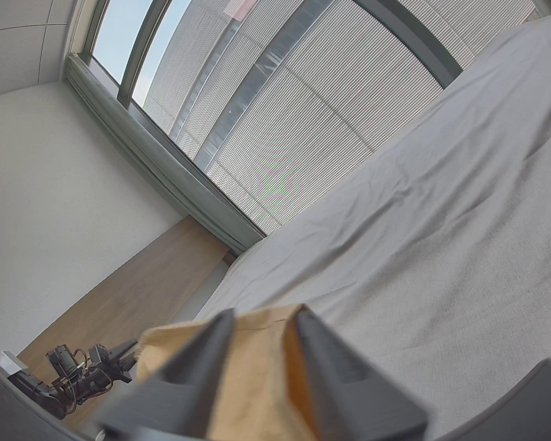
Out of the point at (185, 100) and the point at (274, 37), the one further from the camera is the point at (185, 100).
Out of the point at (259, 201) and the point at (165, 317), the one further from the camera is the point at (259, 201).
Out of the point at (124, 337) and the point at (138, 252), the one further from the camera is the point at (138, 252).
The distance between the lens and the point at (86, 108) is 122.4 centimetres.
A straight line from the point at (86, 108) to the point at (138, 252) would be 150.6 centimetres long.
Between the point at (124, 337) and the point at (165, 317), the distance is 23.5 centimetres.
